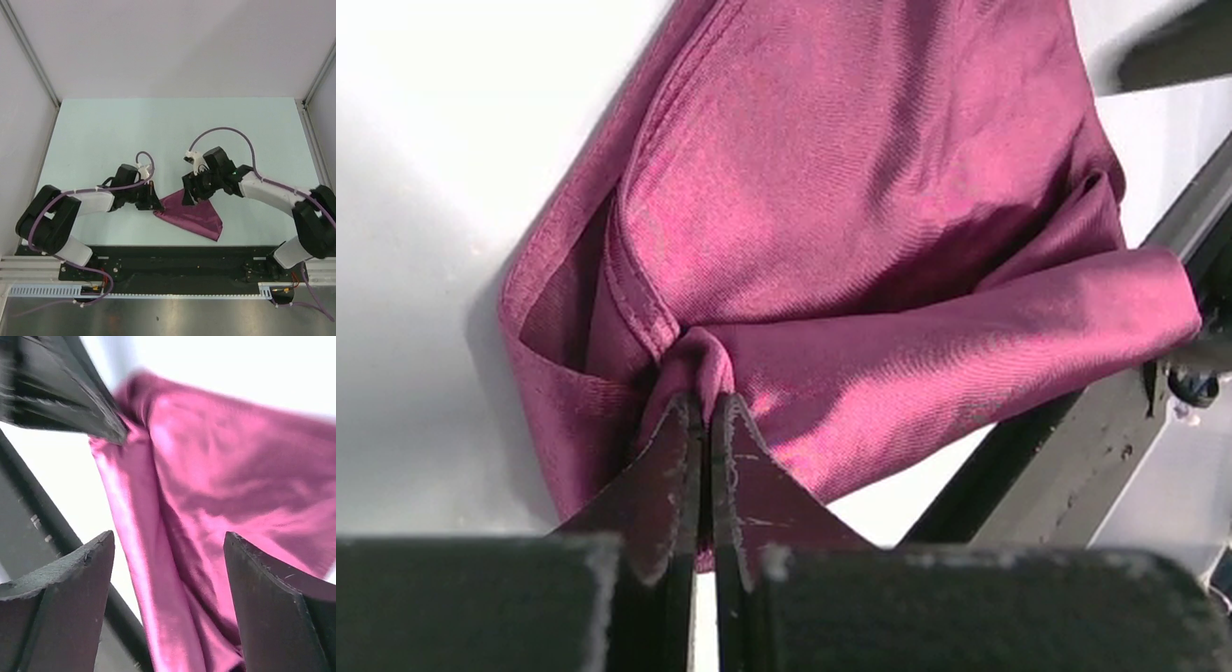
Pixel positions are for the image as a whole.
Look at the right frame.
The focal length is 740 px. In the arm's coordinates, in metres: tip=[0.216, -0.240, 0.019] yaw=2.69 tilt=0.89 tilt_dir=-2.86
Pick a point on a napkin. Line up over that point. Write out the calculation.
Napkin: pixel (860, 186)
Where the gripper would land: (660, 389)
Gap right in the picture ≈ 0.063 m
Gap up in the picture ≈ 0.036 m
Picture right, in the arm's axes = (cos(yaw), sin(yaw)) = (cos(2.69), sin(2.69)) = (-0.900, 0.436)
Picture up, in the arm's axes = (-sin(yaw), cos(yaw)) = (-0.436, -0.900)
Move = gap right · picture right + gap up · picture up = 0.063 · (-0.900, 0.436) + 0.036 · (-0.436, -0.900) = (-0.072, -0.005) m
Goal = tip + move = (0.216, -0.240) + (-0.072, -0.005) = (0.144, -0.245) m
Distance to move = √((-0.072)² + (-0.005)²) = 0.072 m
Lined up already (within 0.02 m)? 0.072 ≥ 0.02, so no
